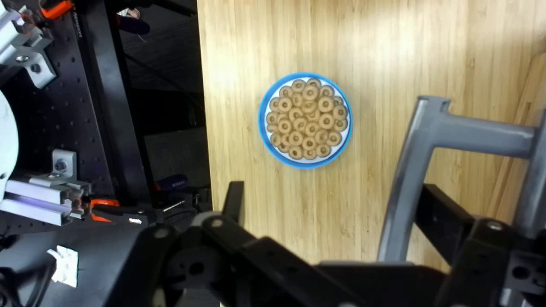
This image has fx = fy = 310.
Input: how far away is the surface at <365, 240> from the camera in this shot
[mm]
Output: It's 363 mm away.
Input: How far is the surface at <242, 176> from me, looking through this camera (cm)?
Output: Looks like 39.9 cm.
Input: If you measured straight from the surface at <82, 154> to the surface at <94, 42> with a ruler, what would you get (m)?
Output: The distance is about 0.143 m.
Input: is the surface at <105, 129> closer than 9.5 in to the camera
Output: no
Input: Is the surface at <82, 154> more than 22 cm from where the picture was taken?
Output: yes
